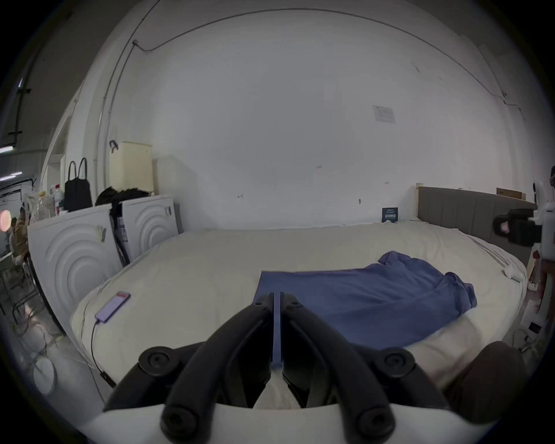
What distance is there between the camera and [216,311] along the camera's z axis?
1.236ft

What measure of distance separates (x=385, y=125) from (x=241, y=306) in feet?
5.418

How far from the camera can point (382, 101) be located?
102.1 centimetres

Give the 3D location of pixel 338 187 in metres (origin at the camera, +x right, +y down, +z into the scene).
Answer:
(0.488, -0.282, 1.236)

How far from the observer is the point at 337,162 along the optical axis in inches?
47.05

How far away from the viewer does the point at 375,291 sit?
388 mm

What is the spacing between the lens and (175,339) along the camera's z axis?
26.7 centimetres

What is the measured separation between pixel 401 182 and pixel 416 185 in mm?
170

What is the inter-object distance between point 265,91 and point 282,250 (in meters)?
1.298

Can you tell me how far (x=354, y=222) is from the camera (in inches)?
50.47

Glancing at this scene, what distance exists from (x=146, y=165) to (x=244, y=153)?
2.994ft

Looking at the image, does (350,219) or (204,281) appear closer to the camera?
(204,281)

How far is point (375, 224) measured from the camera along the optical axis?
116.6 centimetres

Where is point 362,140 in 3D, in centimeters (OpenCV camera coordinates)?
(69.6, -67.9, 113.5)

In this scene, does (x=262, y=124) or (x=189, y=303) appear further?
(x=262, y=124)

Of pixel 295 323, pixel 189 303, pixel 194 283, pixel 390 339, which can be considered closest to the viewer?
pixel 295 323

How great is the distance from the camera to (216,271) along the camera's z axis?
1.939 feet

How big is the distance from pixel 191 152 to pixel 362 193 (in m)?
1.524

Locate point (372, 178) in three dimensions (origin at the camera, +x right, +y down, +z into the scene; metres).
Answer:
(0.793, -0.372, 1.194)

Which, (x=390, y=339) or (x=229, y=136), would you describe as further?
(x=229, y=136)

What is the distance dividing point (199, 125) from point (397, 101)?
1884 millimetres

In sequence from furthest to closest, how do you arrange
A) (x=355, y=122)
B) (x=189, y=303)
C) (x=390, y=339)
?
1. (x=355, y=122)
2. (x=189, y=303)
3. (x=390, y=339)

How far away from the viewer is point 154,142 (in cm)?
125.8
